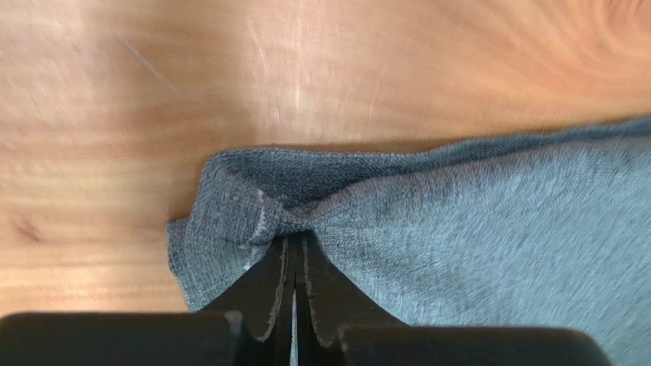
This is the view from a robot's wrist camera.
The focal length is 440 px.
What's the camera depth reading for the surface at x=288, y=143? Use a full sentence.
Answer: Measured from the camera, the surface at x=288, y=143 is 13.4 centimetres away.
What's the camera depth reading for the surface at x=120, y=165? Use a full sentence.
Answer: Measured from the camera, the surface at x=120, y=165 is 12.1 centimetres away.
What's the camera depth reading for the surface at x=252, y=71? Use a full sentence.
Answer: Measured from the camera, the surface at x=252, y=71 is 11.8 centimetres away.
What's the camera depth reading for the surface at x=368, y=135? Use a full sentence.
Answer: Measured from the camera, the surface at x=368, y=135 is 14.2 centimetres away.
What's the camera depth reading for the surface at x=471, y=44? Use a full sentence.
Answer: Measured from the camera, the surface at x=471, y=44 is 13.5 centimetres away.
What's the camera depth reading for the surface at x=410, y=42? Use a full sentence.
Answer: Measured from the camera, the surface at x=410, y=42 is 12.8 centimetres away.
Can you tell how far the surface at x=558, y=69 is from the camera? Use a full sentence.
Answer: The surface at x=558, y=69 has a depth from the camera of 15.1 centimetres.
